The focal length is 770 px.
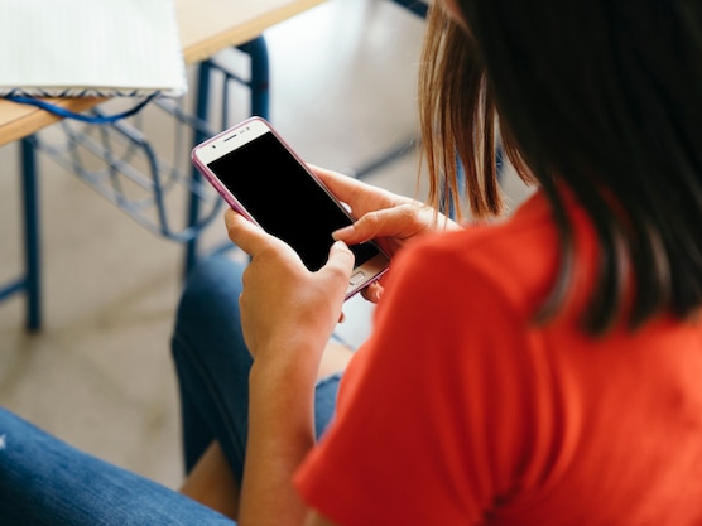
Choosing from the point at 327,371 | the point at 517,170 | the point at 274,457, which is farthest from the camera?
the point at 327,371

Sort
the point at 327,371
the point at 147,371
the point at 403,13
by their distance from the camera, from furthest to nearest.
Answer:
the point at 403,13, the point at 147,371, the point at 327,371

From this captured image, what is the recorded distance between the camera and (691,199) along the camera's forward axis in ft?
1.26

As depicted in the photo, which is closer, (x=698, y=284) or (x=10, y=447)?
(x=698, y=284)

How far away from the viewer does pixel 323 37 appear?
212cm

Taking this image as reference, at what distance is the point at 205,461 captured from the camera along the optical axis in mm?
813

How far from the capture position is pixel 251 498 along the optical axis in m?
0.56

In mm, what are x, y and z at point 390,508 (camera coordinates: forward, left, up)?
(411, -21, -131)

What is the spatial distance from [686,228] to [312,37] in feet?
6.10

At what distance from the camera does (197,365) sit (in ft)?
2.80

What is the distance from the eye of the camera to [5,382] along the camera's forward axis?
1.32 m

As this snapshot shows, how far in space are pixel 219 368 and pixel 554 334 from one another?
54 centimetres

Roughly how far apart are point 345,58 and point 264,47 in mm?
1193

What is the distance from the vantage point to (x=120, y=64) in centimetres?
75

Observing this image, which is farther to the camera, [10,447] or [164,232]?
[164,232]

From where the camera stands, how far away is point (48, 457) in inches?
28.3

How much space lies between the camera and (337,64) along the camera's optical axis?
2.05 m

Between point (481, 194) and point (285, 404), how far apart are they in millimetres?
290

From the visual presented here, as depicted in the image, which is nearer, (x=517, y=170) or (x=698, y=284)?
(x=698, y=284)

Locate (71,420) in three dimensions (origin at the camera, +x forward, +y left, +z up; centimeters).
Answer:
(129, 47, -26)

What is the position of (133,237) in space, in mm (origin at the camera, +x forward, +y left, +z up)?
(1562, 442, 51)

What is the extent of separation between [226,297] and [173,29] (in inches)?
11.6

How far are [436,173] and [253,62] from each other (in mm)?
321
